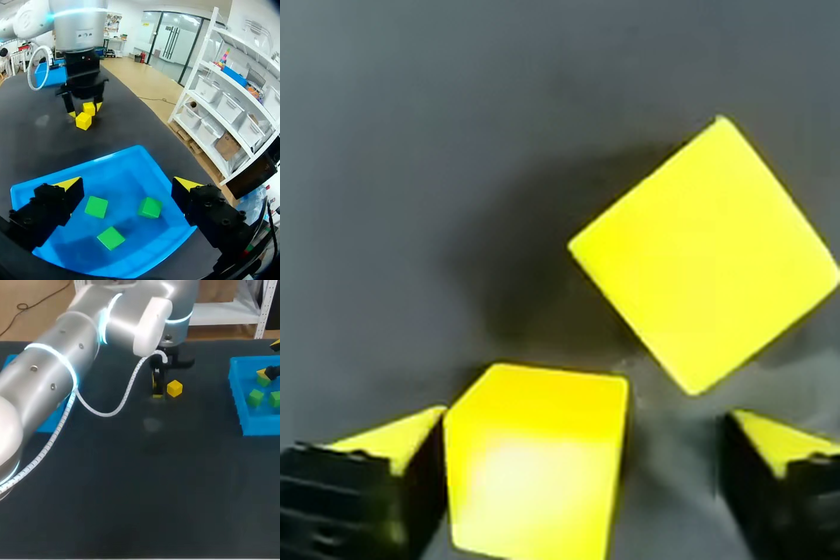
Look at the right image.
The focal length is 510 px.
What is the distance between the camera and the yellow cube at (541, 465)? about 8.0 cm
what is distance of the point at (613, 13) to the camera about 9.3 cm
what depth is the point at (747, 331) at about 7.2 cm
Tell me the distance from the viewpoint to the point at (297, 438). about 12.8 cm
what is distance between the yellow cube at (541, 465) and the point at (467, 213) about 5.4 cm
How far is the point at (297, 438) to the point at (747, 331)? about 12.5 cm
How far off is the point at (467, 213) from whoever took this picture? about 10.6 cm
